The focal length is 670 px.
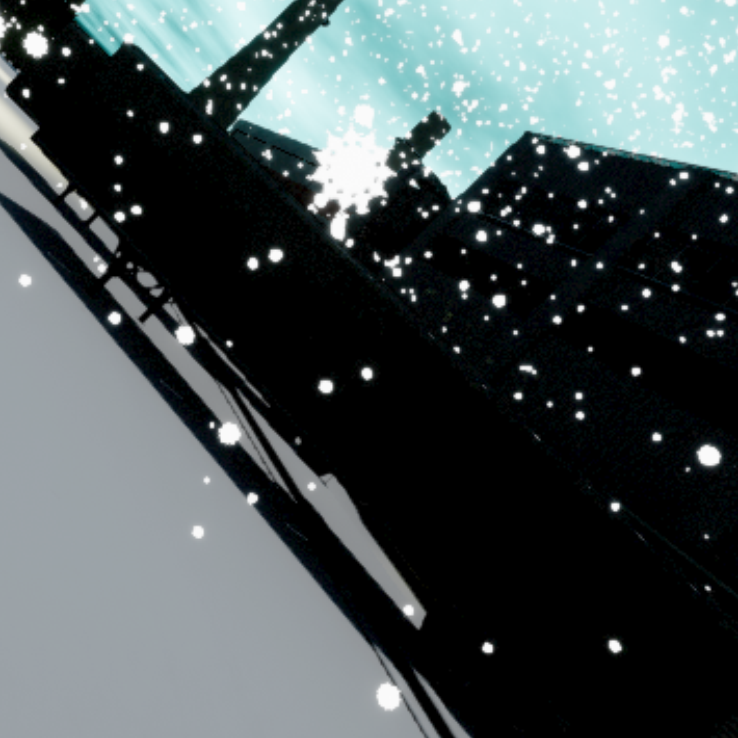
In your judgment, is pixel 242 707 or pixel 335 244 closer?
pixel 242 707

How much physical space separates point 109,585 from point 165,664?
78cm

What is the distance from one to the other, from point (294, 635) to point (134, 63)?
11.2 meters

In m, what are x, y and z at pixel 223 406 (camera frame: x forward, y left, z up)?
(15.77, 3.58, -0.91)

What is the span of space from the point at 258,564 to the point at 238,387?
31.1ft

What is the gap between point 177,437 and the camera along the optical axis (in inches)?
407

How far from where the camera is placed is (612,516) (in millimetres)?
10419

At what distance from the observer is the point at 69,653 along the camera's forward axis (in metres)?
4.18

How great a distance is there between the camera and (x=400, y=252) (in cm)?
2872

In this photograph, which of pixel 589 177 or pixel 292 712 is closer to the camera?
pixel 292 712

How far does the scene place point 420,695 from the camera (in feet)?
32.8

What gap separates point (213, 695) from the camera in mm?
5335

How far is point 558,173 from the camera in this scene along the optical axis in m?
26.5

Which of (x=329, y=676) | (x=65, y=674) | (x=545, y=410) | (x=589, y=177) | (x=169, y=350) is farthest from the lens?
(x=589, y=177)

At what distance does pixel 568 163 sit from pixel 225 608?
2396 cm

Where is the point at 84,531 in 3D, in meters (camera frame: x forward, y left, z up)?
(5.54, 2.50, -1.42)

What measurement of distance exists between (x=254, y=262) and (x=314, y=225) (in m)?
3.21

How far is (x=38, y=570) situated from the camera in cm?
455

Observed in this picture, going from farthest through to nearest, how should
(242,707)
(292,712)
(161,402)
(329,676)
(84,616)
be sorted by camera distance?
(161,402) > (329,676) > (292,712) > (242,707) > (84,616)

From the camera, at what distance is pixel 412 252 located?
28.2 m

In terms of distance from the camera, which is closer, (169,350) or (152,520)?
(152,520)

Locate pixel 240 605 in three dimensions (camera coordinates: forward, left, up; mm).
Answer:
(7267, 1460, -2626)

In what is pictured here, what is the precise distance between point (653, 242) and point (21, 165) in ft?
64.4
